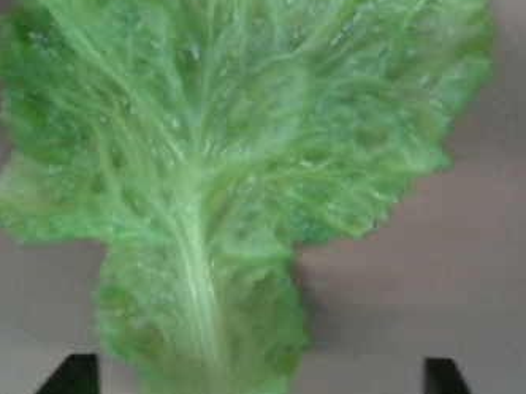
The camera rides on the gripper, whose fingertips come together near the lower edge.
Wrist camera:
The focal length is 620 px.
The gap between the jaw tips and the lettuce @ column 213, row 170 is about 63 mm.
